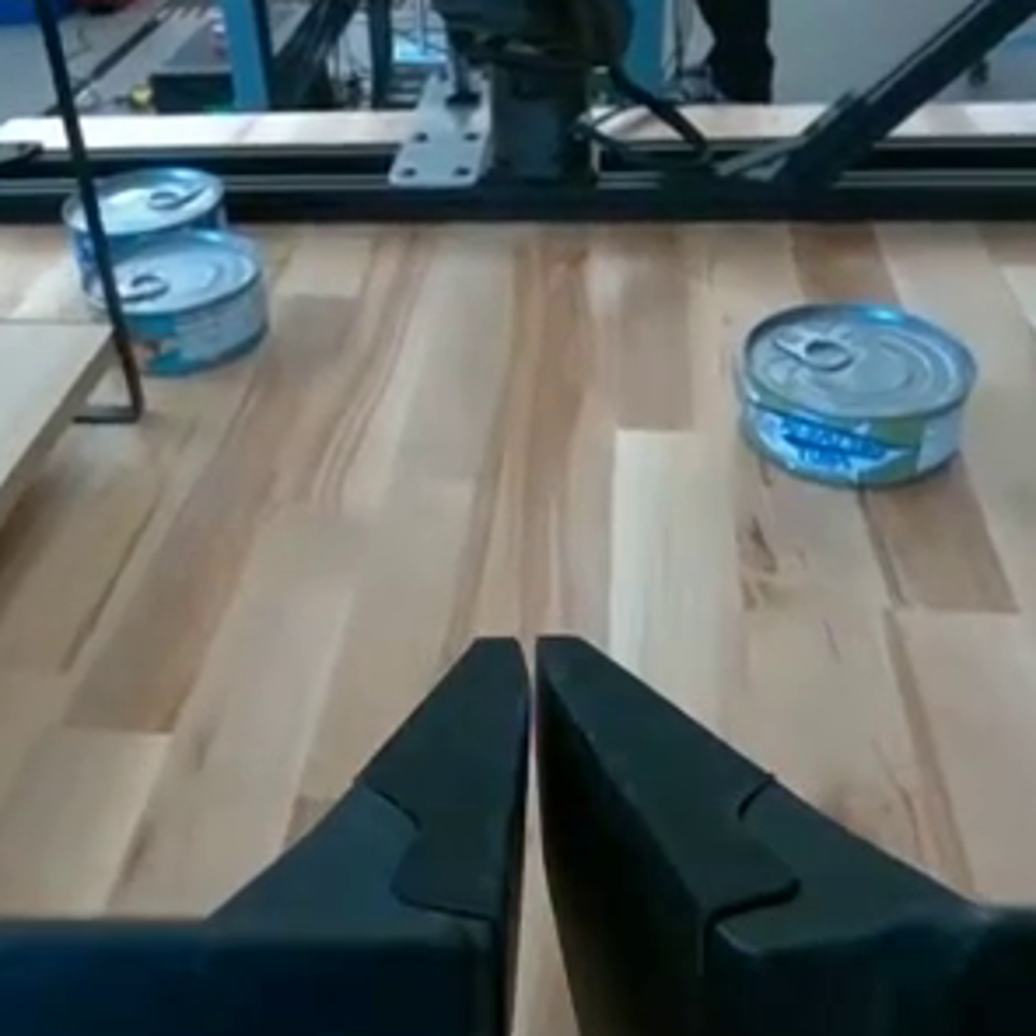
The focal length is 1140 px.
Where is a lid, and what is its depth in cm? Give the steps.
Position in the image: (841, 358)
Edges: (747, 362), (971, 362)
Size in pixels = 971 - 747 = 224 px
True size ~ 8.3 cm
Depth = focal length * true size / size in pixels = 1140 * 8.3 / 224 = 42.2 cm
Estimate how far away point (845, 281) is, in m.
0.562
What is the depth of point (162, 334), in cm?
51.7
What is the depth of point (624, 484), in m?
0.440
